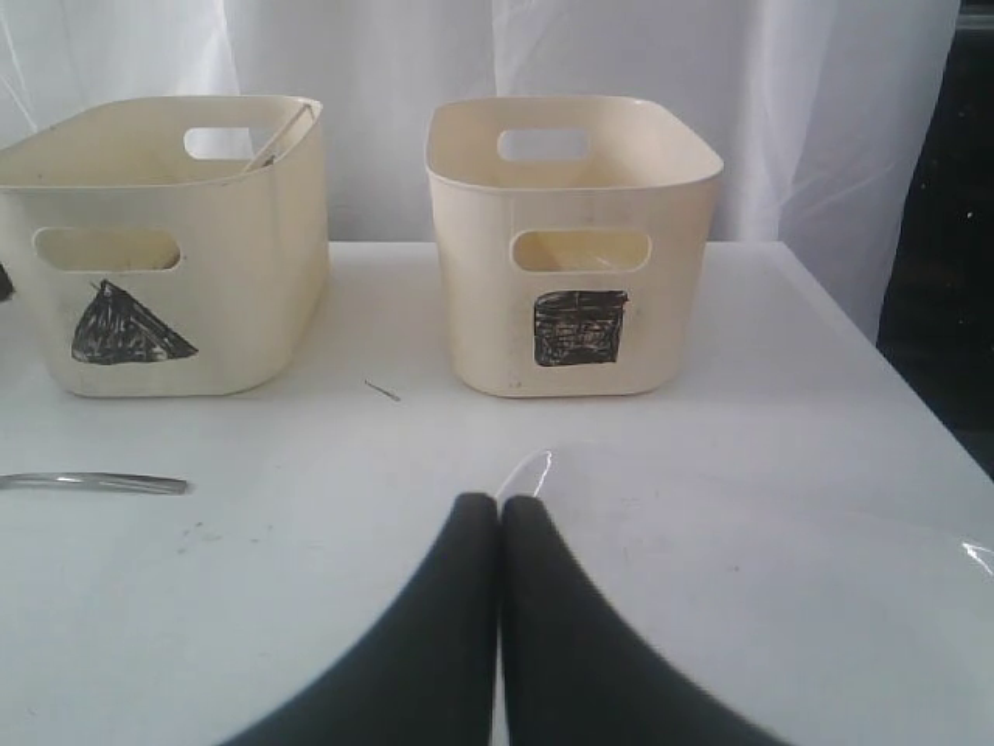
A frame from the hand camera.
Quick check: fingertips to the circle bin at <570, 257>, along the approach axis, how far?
About 37.3 cm, forward only.
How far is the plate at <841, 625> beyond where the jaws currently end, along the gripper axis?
About 16.2 cm along the axis.
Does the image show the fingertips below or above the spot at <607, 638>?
The fingertips appear above the spot at <607, 638> in the image.
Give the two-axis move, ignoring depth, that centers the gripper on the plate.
Needs 14.9 cm to the right and 15.5 cm down to point at the plate.
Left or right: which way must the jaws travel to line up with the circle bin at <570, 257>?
From what I can see, right.
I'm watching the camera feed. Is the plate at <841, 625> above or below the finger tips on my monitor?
In the image, the plate at <841, 625> is below the finger tips.
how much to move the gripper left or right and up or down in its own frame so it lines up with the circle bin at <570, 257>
To line the gripper up with the circle bin at <570, 257> in its own frame, it should move 5.3 cm to the right and 4.7 cm down.
